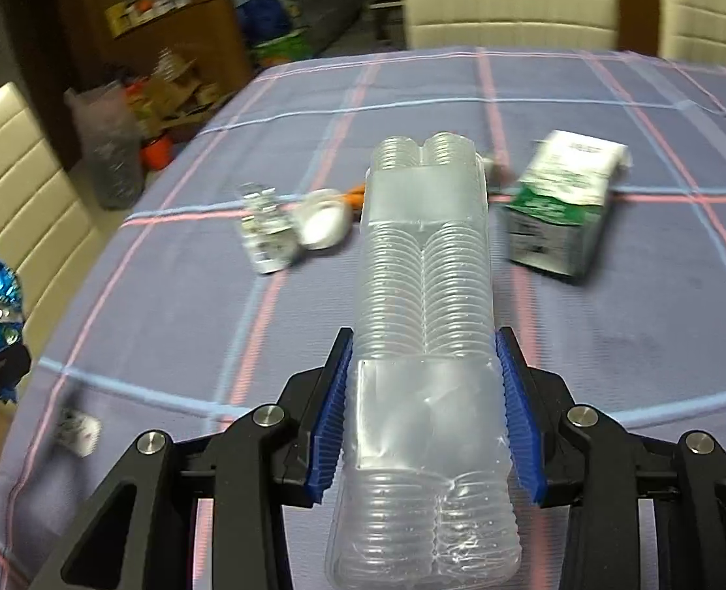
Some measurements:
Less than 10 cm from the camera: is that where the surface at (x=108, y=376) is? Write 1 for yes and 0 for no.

0

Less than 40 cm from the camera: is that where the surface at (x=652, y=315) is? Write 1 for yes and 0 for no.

1

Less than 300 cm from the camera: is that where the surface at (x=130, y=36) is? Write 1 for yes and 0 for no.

1

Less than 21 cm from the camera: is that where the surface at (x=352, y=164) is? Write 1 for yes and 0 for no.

0

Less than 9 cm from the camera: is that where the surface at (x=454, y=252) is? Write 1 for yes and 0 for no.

0

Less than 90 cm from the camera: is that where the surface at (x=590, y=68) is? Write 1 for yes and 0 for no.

1

